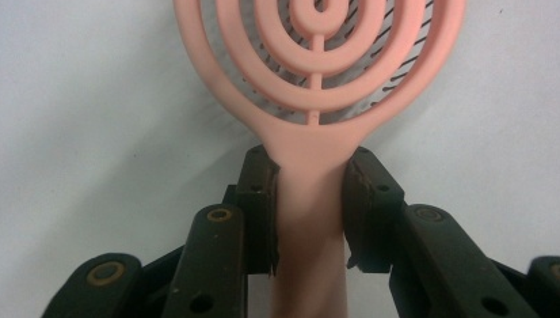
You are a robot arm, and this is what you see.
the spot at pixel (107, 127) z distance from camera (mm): 112
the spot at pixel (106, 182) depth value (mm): 113
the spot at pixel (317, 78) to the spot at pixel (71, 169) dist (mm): 102
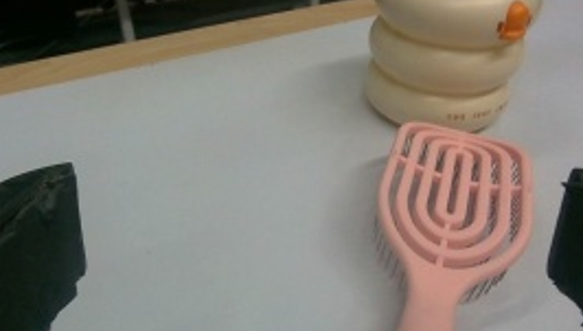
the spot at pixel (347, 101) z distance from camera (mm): 369
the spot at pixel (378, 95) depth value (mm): 340
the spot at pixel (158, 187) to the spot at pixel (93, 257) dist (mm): 60
